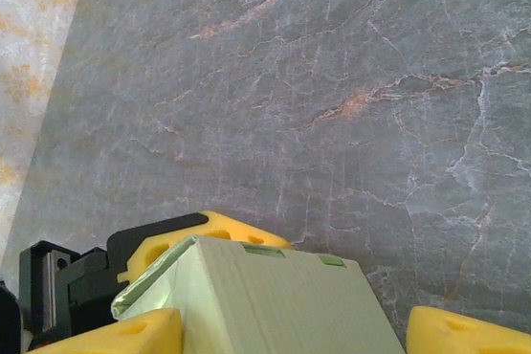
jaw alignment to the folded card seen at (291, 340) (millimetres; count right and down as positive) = -1, 6
